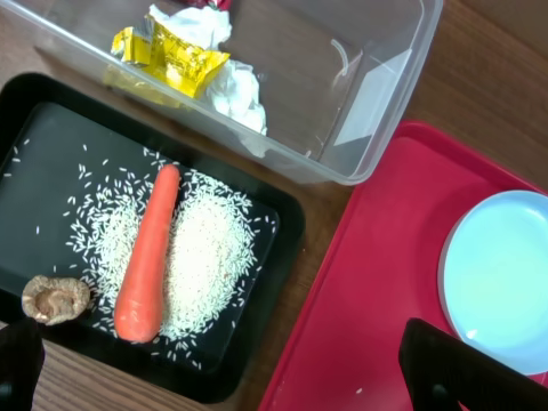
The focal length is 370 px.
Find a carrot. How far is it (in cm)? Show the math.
Location: (138, 307)
Edges: (135, 341), (154, 184)
Size in the image = √((154 - 135)² + (341 - 184)²) = 158 px
Real size ≈ 13.1 cm
Depth = focal length · real size / size in the image = 370 · 13.1 / 158 = 30.7 cm
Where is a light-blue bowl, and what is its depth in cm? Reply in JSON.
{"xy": [514, 266], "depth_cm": 39.5}
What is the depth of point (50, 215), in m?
0.323
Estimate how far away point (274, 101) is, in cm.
36.6
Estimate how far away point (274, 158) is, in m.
0.299
